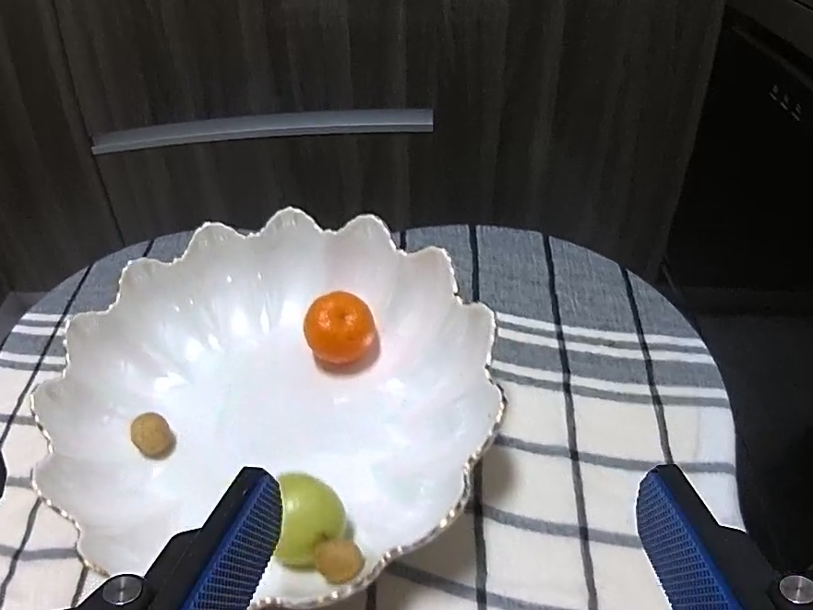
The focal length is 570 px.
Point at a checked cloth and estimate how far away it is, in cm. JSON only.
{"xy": [570, 451], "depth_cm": 34.7}
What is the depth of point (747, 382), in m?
0.681
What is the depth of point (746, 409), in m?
0.687
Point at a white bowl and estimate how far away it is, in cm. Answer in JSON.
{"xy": [266, 387], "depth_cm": 37.1}
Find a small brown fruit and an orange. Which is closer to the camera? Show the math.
Small brown fruit: at (152, 435), depth ~ 31.4 cm
Orange: at (340, 328), depth ~ 36.0 cm
Depths: 31.4 < 36.0
Closer: small brown fruit
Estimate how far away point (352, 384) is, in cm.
37.3
